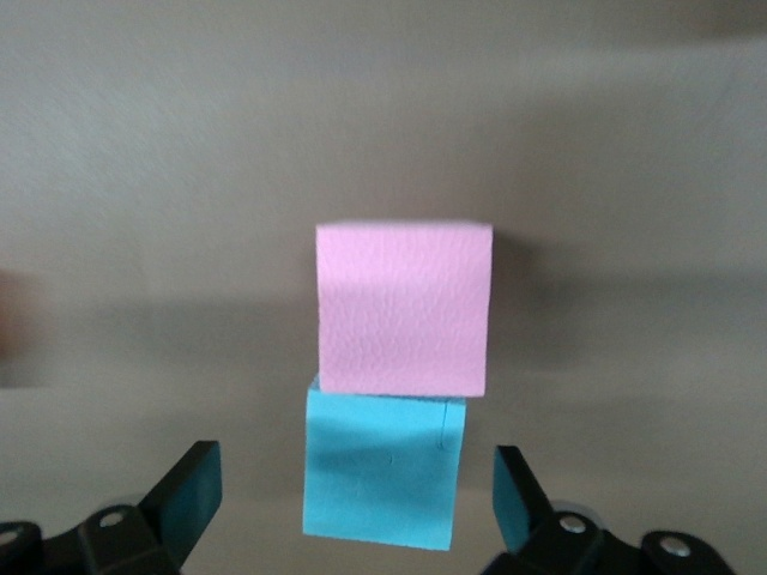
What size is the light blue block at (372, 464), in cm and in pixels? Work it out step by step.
Actual size: about 5.5 cm
Endpoints: (307, 456), (456, 475)
Size in the image = sqrt((456 - 307)^2 + (475 - 456)^2) = 150 px
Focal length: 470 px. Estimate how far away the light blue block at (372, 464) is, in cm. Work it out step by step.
Distance = focal length * actual size / size in the image = 470 * 5.5 / 150 = 17.2 cm
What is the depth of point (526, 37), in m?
0.20
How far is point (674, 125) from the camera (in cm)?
19.9
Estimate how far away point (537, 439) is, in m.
0.23
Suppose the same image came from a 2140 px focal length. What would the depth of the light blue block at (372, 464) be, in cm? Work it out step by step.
Distance = focal length * actual size / size in the image = 2140 * 5.5 / 150 = 78.5 cm
